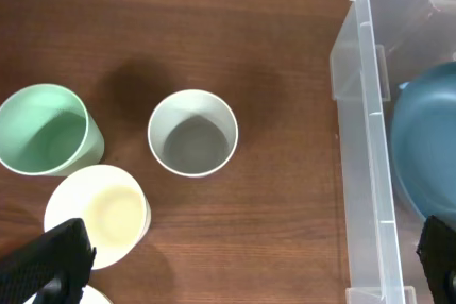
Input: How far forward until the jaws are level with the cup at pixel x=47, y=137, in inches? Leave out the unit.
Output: 9.2
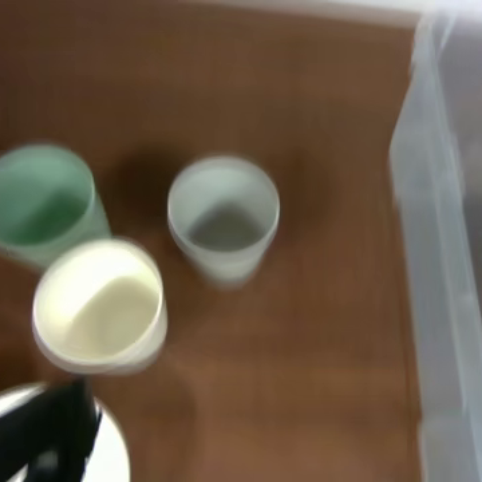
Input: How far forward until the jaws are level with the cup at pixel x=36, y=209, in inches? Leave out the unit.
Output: 9.7
